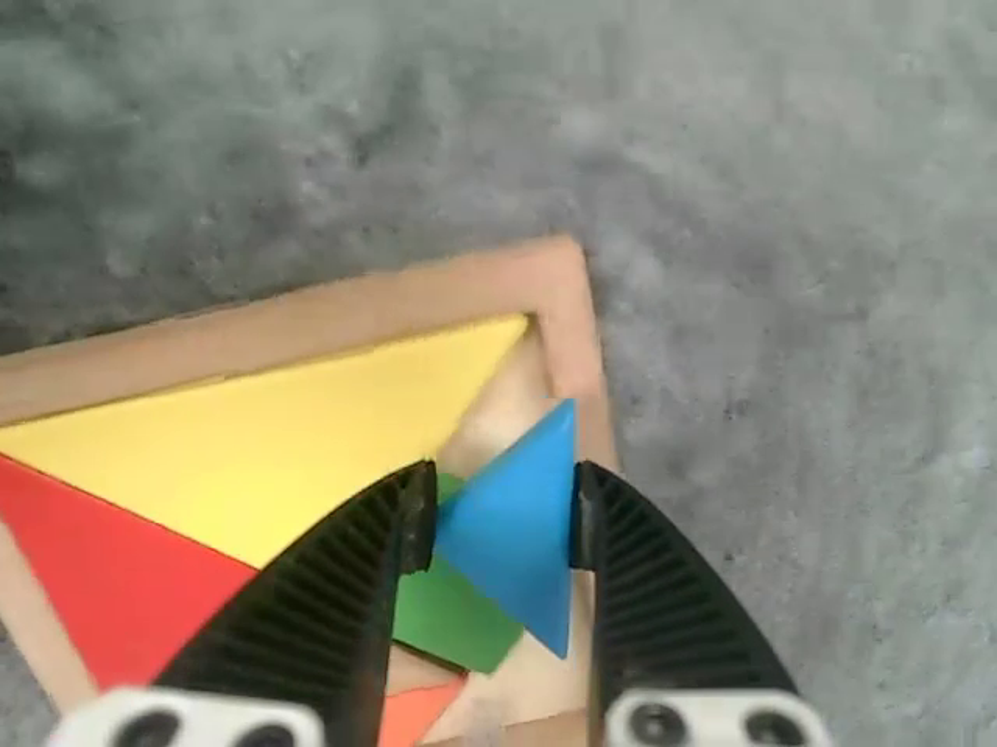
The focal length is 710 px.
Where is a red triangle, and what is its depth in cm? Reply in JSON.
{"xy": [133, 587], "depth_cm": 14.2}
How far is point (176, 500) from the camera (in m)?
0.138
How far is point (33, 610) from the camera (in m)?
0.139
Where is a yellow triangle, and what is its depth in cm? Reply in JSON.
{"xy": [237, 462], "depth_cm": 13.8}
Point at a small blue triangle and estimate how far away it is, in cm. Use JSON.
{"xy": [503, 529], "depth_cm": 12.1}
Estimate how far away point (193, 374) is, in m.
0.130
